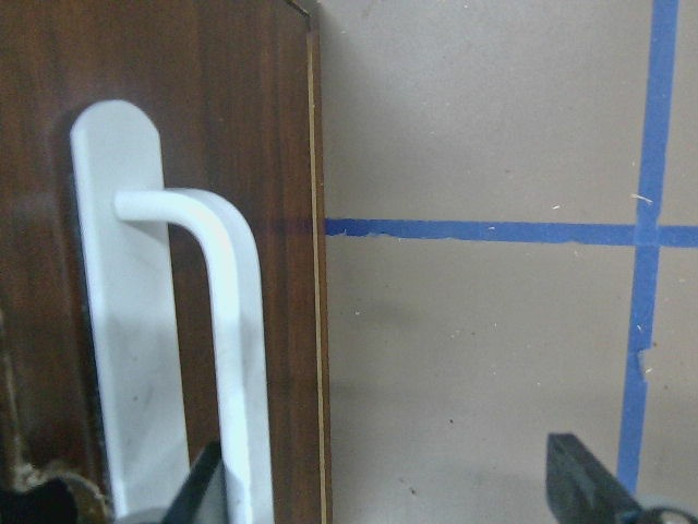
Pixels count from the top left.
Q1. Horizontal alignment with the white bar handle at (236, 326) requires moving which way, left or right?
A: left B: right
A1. A

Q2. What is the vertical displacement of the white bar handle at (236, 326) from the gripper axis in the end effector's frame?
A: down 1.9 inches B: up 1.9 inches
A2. B

